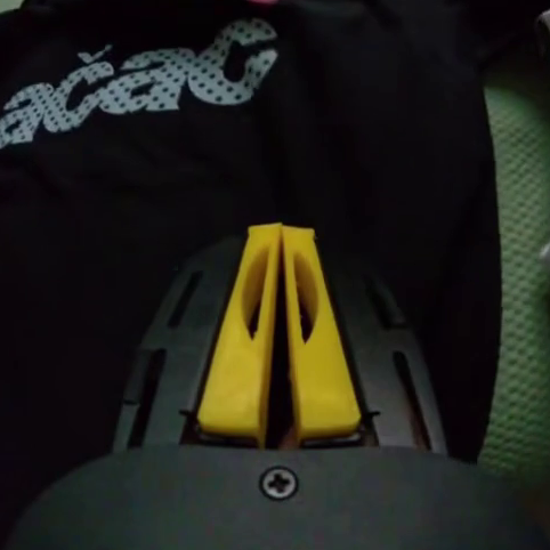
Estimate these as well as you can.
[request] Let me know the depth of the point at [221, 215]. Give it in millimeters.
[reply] 190 millimeters
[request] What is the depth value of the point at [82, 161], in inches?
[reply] 8.4 inches
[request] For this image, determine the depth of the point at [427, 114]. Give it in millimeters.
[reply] 177 millimeters
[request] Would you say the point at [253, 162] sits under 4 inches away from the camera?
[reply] no
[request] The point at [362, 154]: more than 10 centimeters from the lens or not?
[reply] yes
